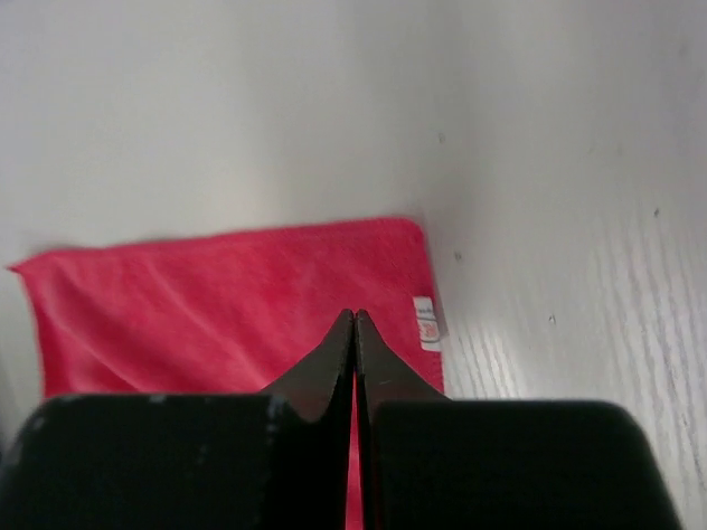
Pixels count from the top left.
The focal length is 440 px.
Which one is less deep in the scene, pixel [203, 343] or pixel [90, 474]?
pixel [90, 474]
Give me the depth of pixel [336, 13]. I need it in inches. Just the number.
8
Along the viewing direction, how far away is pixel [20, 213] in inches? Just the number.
13
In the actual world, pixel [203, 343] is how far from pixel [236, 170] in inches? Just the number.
4
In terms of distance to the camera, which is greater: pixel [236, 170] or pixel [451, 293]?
pixel [236, 170]
